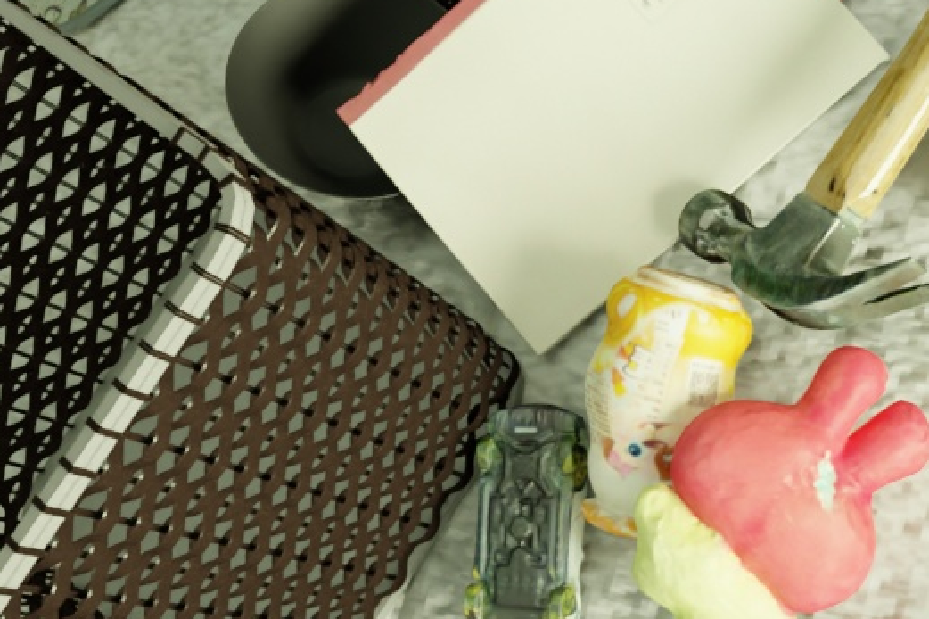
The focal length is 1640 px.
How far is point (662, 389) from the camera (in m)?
0.65
